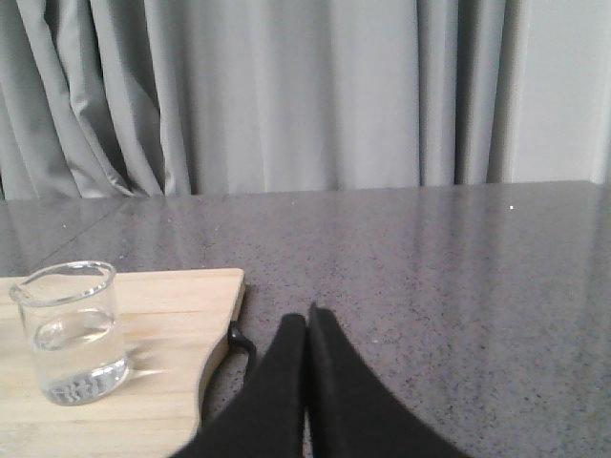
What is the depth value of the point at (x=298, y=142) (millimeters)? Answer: 681
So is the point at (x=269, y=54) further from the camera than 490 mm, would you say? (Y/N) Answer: Y
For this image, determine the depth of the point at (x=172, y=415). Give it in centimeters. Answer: 23.0
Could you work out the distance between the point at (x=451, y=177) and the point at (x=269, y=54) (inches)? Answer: 12.5
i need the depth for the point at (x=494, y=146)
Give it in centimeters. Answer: 70.1
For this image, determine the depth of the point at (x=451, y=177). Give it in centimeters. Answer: 69.9
